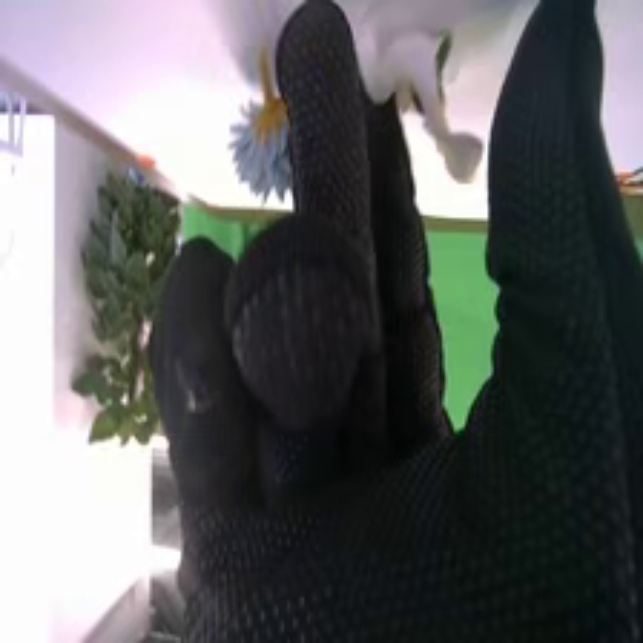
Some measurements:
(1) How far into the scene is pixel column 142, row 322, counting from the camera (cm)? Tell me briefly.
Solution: The depth of pixel column 142, row 322 is 200.2 centimetres.
